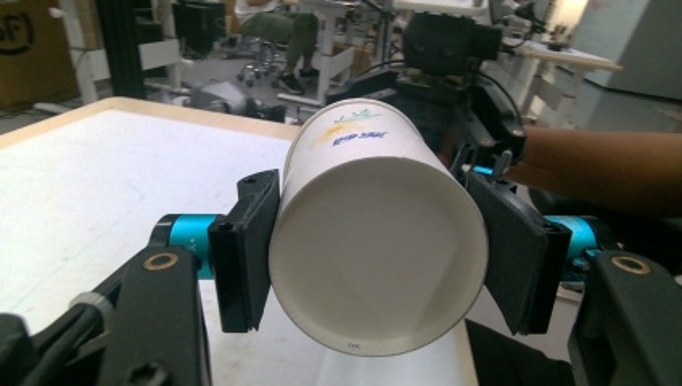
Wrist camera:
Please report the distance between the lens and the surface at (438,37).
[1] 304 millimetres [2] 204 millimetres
2
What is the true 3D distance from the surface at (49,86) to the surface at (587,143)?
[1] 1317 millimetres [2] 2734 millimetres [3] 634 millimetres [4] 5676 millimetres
2
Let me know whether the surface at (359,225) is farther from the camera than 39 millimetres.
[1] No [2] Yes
2
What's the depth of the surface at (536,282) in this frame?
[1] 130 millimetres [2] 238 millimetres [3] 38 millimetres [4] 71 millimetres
4
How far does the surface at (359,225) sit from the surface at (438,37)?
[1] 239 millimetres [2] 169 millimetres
2
